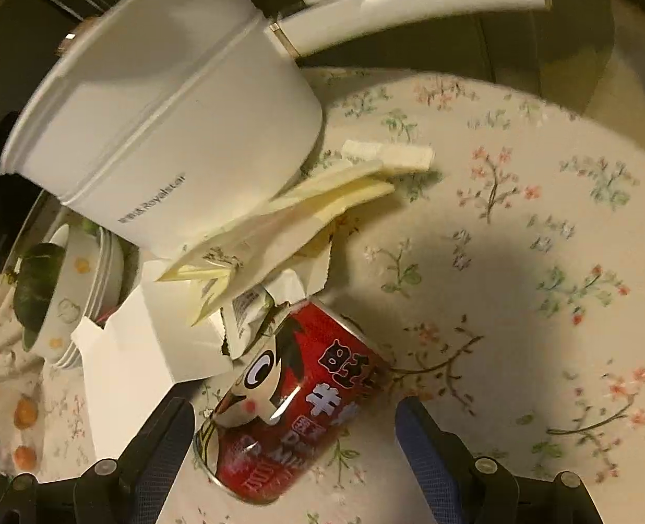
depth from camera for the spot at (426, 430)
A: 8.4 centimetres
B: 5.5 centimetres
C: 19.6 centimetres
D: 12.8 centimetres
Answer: A
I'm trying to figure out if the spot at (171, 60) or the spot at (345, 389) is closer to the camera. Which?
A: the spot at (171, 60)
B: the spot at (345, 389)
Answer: B
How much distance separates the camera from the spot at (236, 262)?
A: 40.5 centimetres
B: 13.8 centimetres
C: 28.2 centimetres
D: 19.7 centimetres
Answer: B
